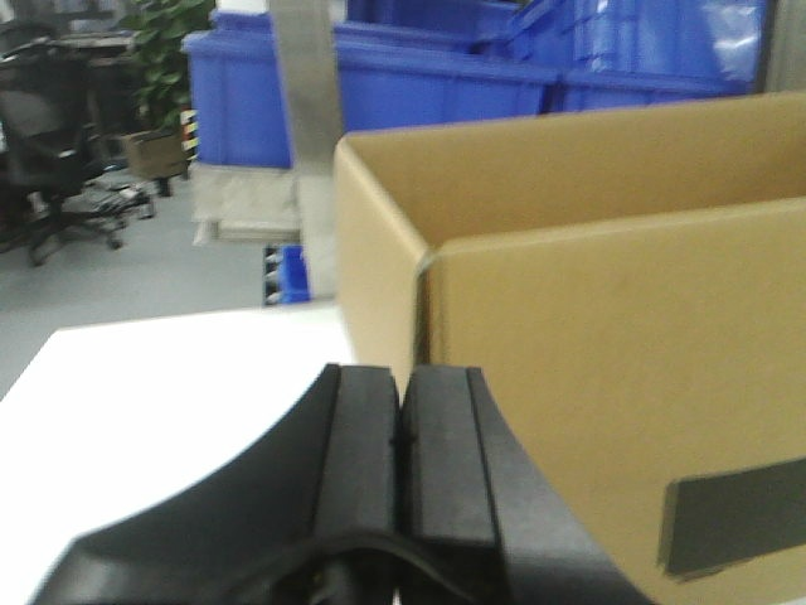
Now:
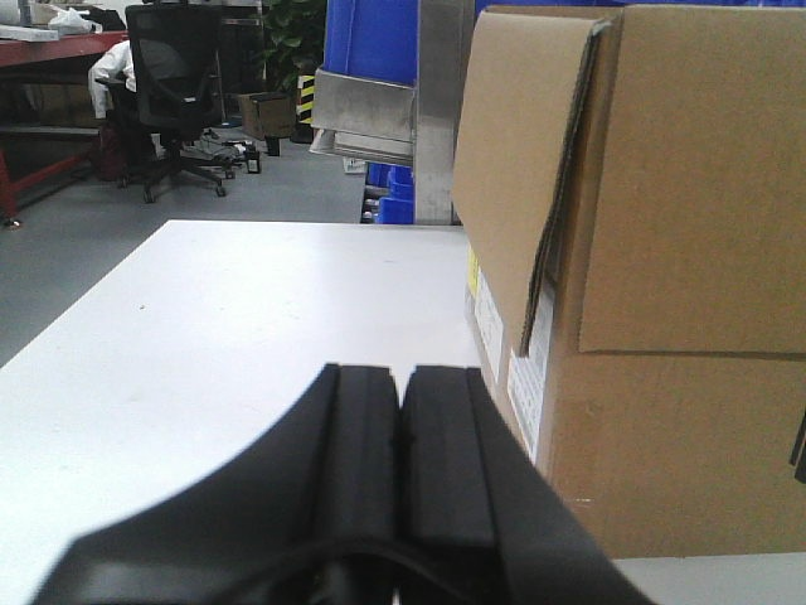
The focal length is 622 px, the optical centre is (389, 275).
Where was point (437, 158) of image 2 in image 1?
[325, 238]
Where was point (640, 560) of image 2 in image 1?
out of view
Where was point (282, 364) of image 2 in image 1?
hidden
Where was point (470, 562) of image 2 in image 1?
on the gripper
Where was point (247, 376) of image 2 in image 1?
hidden
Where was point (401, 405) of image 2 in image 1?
on the gripper
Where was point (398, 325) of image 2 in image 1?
hidden
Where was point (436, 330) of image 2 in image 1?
hidden
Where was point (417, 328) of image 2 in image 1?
hidden
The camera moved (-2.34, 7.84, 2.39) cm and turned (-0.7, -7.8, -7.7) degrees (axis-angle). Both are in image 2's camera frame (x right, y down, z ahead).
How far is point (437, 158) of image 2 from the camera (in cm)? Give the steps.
Match in image 1: (325, 238)
Lens distortion: small
With the camera's turn undone = (325, 238) rotated by (0.7, 7.8, 7.7) degrees = (416, 228)
Shift in y = 228 − 158 = 70 px
Pixels from centre = 228 − 275 = -47 px
Depth = (focal length × move down − pixels from centre × move ahead) / shift = (622 × 7.84 − (-47) × 2.39) / 70 = (4876.48 − (-112.33)) / 70 = 4988.81 / 70 = 71.3 cm
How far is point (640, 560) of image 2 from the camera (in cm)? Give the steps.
Match in image 1: out of view, so can't triangulate
Estimated depth ≈ 31.0 cm
